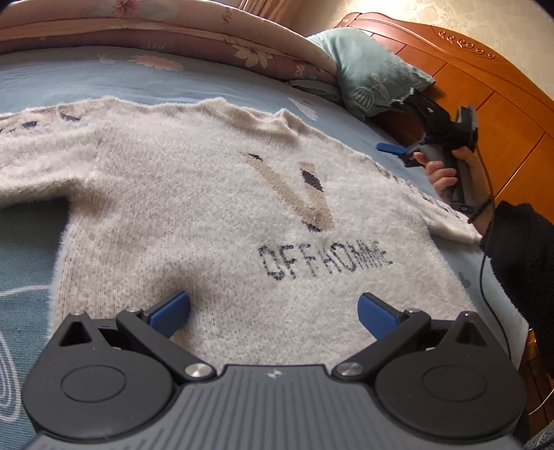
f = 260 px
Prompt: the depth at the point at (x=351, y=332) (inches)? Reply in plain English.
Response: Depth: 6.7 inches.

Prompt: what depth is the point at (x=262, y=120) at
Measure in inches. Reply in plain English.
Response: The camera is 14.3 inches from the point at (x=262, y=120).

Prompt: How far back from the point at (x=104, y=312) is the point at (x=94, y=83) along the optical axis (inches)? Reply in plain English.
Response: I'd say 7.3 inches.

Prompt: I want the one farther from the camera, the point at (x=231, y=88) or the point at (x=454, y=282). Reply in plain English.
Response: The point at (x=231, y=88) is the more distant one.

Prompt: Estimate the distance from the camera to the point at (x=205, y=16). Measure in inches. Reply in plain English.
Response: Maybe 22.3 inches.

